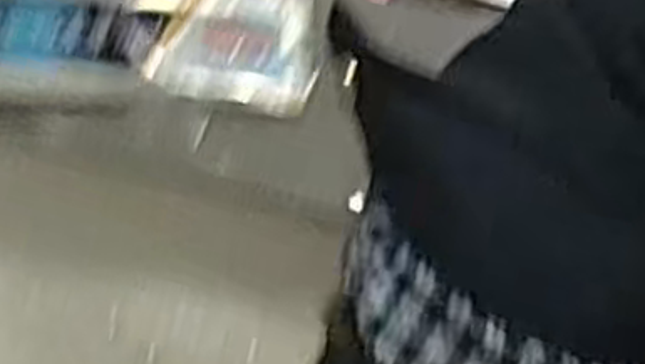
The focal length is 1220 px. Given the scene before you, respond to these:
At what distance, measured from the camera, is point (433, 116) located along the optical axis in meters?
0.33

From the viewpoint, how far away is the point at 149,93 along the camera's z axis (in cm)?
50.1

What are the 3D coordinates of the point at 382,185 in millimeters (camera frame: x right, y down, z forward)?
(16, 1, 336)

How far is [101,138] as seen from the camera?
500 millimetres

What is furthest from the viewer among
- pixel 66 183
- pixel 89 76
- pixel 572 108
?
pixel 66 183

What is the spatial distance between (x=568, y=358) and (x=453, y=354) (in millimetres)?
30

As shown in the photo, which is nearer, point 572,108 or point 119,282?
point 572,108

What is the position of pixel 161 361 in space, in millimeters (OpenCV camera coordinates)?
(-74, 83, 566)

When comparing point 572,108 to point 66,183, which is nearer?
point 572,108

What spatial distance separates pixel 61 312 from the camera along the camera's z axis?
22.19 inches

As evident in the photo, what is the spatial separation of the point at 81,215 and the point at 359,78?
0.851 feet

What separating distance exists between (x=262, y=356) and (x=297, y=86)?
13.3 centimetres

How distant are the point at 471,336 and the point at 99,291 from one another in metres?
0.28

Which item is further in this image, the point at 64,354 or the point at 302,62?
the point at 64,354

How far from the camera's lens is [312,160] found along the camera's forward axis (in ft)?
1.64

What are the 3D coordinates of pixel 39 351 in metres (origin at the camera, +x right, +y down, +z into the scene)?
(-0.132, 0.079, 0.565)

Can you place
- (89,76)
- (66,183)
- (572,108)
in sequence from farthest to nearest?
(66,183)
(89,76)
(572,108)

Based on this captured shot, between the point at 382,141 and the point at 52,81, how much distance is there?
20.9 centimetres

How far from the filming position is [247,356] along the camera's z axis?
0.56m

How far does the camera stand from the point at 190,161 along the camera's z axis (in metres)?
0.50

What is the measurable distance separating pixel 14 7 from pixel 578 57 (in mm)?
265

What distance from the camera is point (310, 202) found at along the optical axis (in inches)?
19.62

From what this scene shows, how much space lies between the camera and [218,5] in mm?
513
